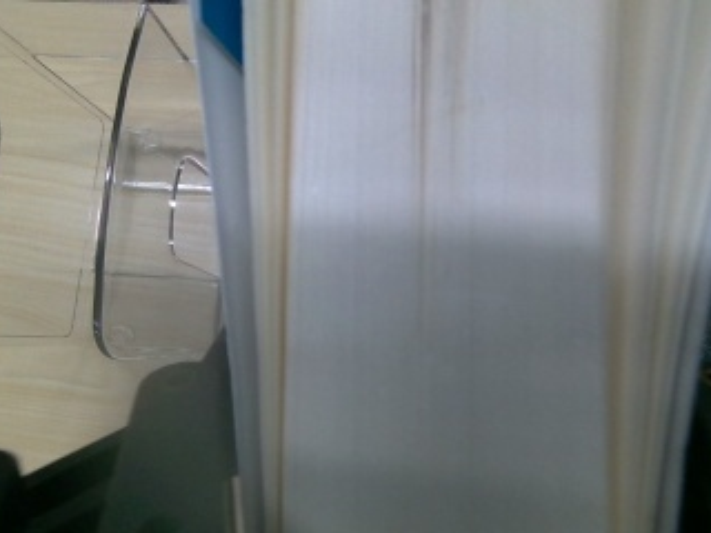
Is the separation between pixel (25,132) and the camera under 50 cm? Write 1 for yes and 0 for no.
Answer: 1
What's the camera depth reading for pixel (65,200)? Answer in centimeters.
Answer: 31.7 cm.
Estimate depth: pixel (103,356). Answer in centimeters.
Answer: About 30.0 cm from the camera.
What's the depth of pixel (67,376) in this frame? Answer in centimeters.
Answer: Pixel (67,376) sits about 30.0 cm away.
